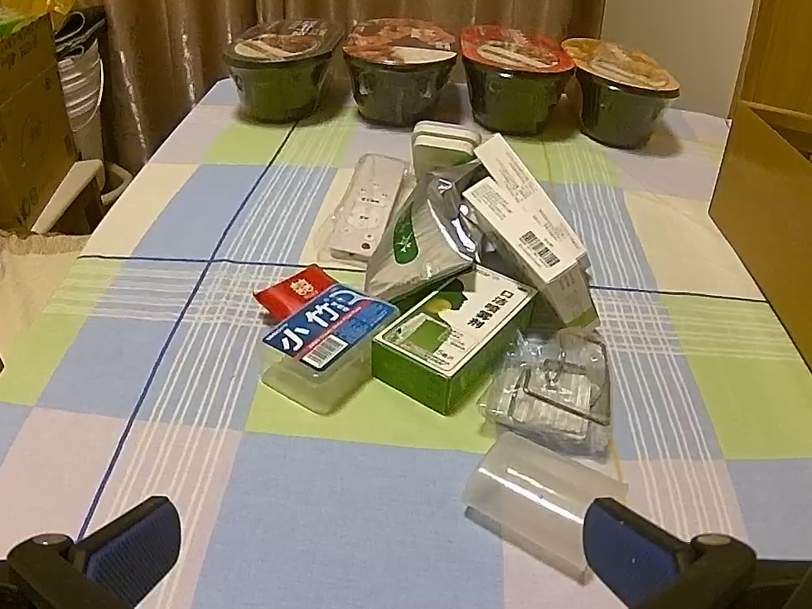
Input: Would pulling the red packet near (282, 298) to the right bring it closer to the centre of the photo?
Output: yes
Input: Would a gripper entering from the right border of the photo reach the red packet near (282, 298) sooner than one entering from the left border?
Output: no
